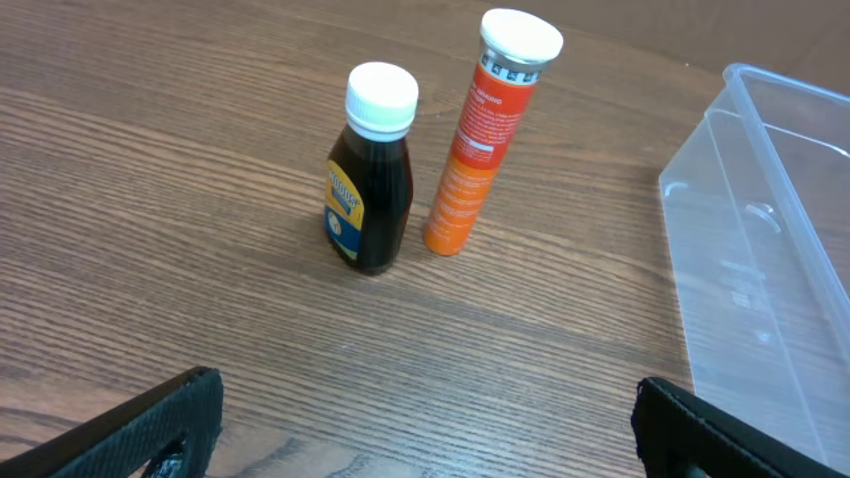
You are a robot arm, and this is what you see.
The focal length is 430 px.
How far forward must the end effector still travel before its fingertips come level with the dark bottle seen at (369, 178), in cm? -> Roughly 12.0 cm.
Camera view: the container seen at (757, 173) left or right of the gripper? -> My answer: right.
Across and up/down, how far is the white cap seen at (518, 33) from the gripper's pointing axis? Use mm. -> It's 37 mm to the right and 71 mm up.
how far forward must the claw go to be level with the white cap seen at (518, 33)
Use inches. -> Around 4.7 in forward.
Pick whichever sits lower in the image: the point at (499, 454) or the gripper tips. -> In the image, the point at (499, 454) appears lower than the gripper tips.
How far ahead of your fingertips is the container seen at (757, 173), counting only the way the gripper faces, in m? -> 0.160 m.
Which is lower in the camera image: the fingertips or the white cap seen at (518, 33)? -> In the camera image, the fingertips appear lower than the white cap seen at (518, 33).
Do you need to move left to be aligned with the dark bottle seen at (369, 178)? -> Yes
